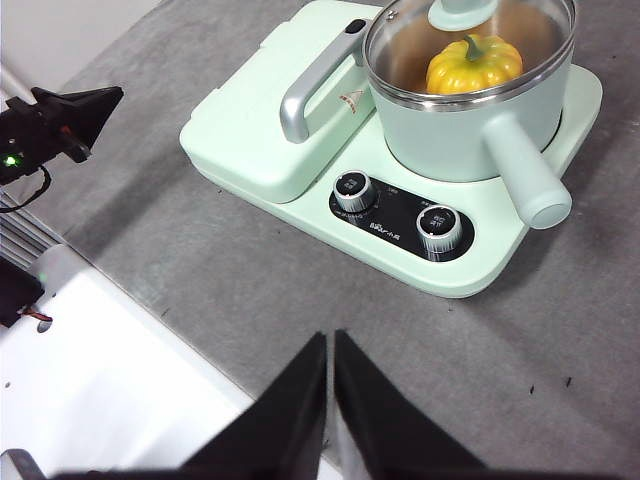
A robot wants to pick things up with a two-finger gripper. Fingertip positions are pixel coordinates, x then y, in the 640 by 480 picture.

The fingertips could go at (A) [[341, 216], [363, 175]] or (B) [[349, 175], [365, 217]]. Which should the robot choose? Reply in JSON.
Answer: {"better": "B", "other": "blocked"}

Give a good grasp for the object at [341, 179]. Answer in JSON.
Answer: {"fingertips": [[330, 179], [377, 218]]}

